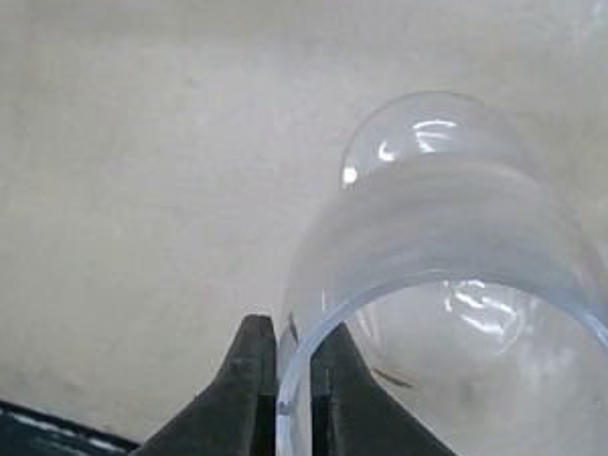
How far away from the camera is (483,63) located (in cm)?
32.5

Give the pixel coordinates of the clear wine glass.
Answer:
(463, 300)

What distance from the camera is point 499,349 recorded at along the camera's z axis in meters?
0.15

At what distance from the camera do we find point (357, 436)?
0.09m

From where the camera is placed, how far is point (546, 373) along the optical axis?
141mm

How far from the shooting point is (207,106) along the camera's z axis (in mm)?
376

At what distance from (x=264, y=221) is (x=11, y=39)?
175 mm

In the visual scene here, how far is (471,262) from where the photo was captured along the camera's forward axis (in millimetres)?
116

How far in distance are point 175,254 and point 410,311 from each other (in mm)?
246

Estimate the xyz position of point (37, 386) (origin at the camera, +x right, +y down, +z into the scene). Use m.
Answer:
(-0.145, 0.086, 0.430)

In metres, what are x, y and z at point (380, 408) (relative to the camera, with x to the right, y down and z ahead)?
(0.009, 0.022, 0.098)

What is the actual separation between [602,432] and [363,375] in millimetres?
46

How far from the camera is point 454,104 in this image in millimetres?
328

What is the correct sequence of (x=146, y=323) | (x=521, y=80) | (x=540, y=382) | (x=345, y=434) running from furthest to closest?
(x=146, y=323) → (x=521, y=80) → (x=540, y=382) → (x=345, y=434)

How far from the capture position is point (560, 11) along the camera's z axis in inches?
12.29

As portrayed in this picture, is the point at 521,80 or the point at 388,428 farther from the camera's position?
the point at 521,80

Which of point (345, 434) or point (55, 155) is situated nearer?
point (345, 434)
